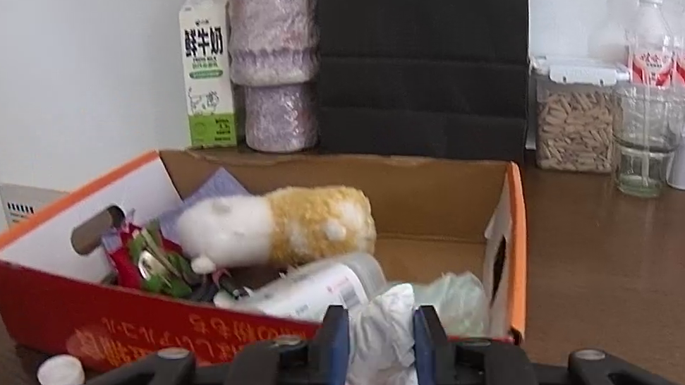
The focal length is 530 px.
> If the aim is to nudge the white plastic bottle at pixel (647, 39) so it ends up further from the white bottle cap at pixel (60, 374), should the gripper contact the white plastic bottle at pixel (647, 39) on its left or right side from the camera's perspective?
left
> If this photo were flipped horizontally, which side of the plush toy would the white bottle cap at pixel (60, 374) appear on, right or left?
right
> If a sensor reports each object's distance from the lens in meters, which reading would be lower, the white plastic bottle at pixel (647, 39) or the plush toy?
the plush toy
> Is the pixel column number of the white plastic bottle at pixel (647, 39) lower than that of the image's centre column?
no
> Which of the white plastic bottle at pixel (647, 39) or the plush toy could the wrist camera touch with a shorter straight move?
the plush toy
